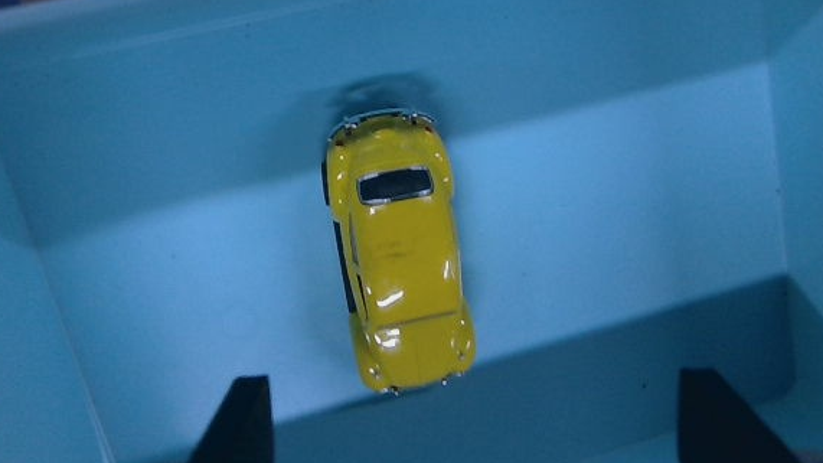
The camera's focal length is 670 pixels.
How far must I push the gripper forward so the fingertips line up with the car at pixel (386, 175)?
~6.4 cm.

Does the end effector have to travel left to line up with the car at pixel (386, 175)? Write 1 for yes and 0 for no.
1

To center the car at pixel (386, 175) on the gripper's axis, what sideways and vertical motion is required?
Left by 2.3 cm, then up by 4.1 cm.

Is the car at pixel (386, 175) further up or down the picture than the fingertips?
Up.

